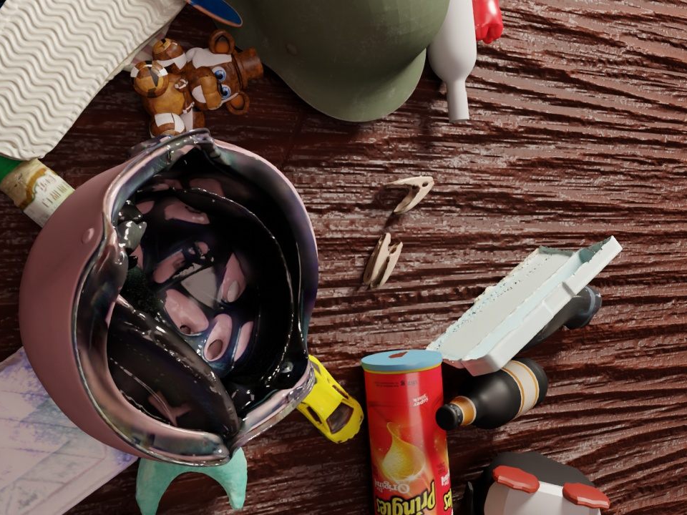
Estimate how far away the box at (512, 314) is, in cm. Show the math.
Edges: (471, 375), (614, 236)
Physical size ≈ 20.8 cm
Size in the image = √((614 − 471)² + (375 − 236)²) = 199 px
Focal length ≈ 660 px
Distance from the camera = focal length × physical size ÷ size in the image = 660 × 20.8 ÷ 199 = 69.0 cm
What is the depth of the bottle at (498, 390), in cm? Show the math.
Edges: (437, 423), (546, 375)
Physical size ≈ 12.2 cm
Size in the image = √((546 − 437)² + (423 − 375)²) = 119 px
Distance from the camera = focal length × physical size ÷ size in the image = 660 × 12.2 ÷ 119 = 67.7 cm
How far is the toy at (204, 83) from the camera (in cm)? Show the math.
Edges: (137, 92), (257, 52)
Physical size ≈ 11.0 cm
Size in the image = √((257 − 137)² + (92 − 52)²) = 126 px
Distance from the camera = focal length × physical size ÷ size in the image = 660 × 11.0 ÷ 126 = 57.6 cm
